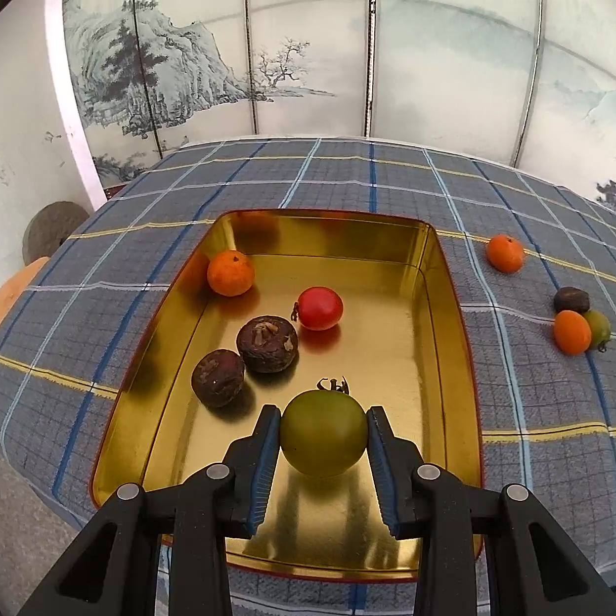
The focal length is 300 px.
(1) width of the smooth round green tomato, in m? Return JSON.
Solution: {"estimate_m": 0.034}
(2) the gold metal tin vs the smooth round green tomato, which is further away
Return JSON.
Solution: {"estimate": "gold metal tin"}
